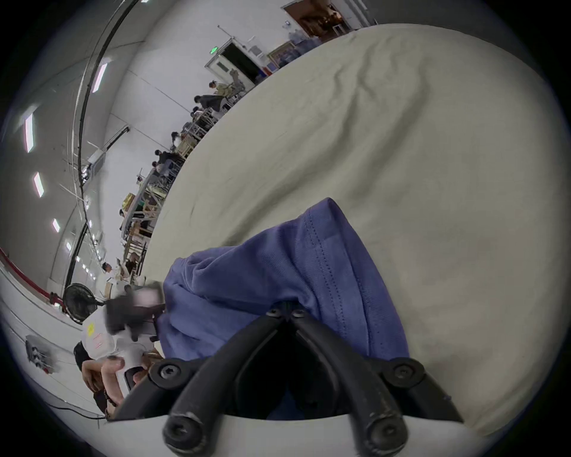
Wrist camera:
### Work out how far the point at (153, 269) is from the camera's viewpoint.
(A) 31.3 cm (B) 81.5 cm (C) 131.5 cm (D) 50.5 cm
D

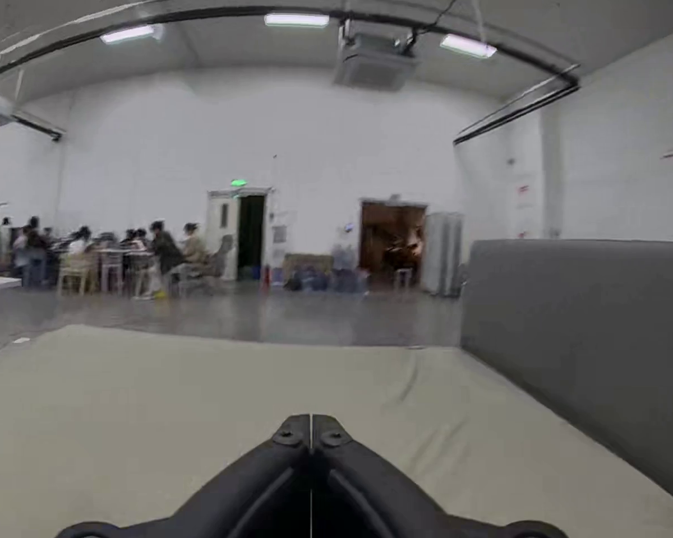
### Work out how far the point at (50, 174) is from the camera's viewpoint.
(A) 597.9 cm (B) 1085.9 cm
A

